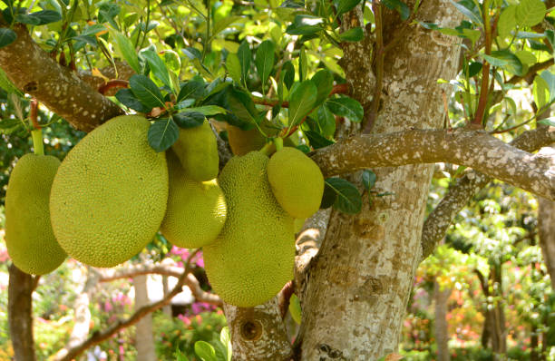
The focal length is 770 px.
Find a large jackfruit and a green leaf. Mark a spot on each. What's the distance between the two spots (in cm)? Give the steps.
Large jackfruit: pixel (250, 237), depth ≈ 196.5 cm
Green leaf: pixel (265, 60), depth ≈ 213.2 cm
Difference in the image plane ≈ 47.8 cm
Depth difference = 213.2 - 196.5 = 16.7 cm
Straight-line distance = √(difference in the image plane² + depth difference²) = √(47.8² + 16.7²) = 50.6 cm
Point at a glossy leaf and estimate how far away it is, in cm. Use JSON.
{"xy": [162, 134], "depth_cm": 184.2}
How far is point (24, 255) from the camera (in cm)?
196.5
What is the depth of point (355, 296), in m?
2.180
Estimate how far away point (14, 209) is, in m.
1.991
